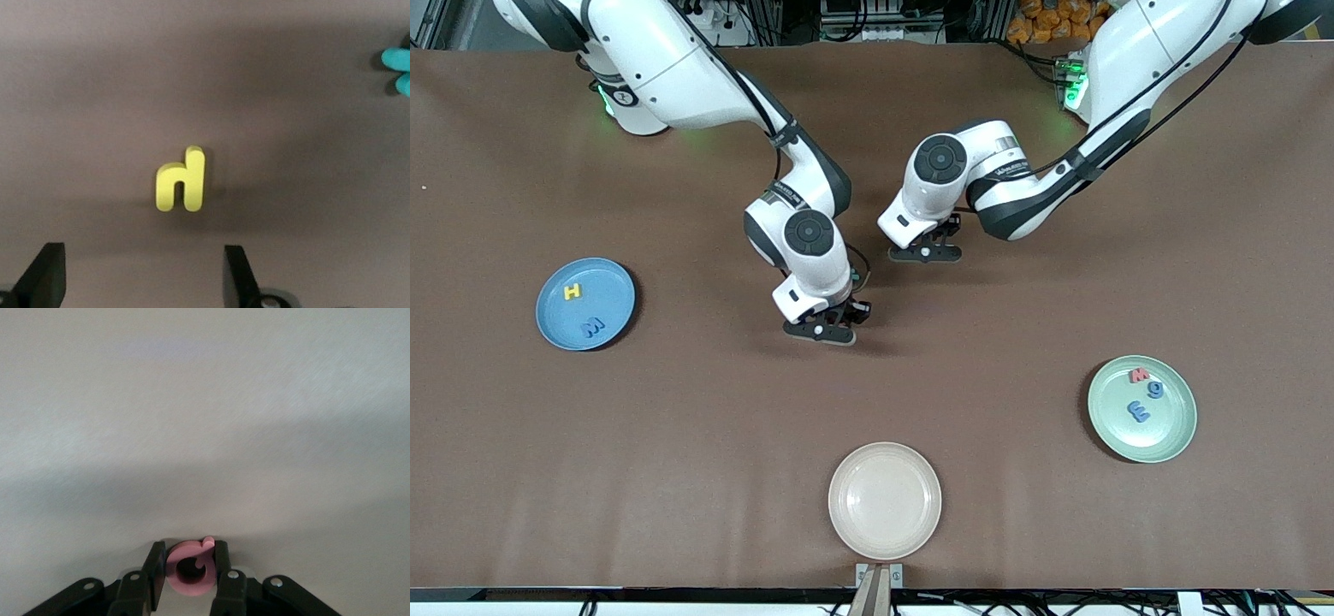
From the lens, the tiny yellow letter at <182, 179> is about 8 inches away.
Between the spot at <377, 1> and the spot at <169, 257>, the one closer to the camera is the spot at <377, 1>.
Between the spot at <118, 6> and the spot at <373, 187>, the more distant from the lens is the spot at <373, 187>.
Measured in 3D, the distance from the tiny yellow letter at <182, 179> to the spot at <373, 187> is 4 inches.
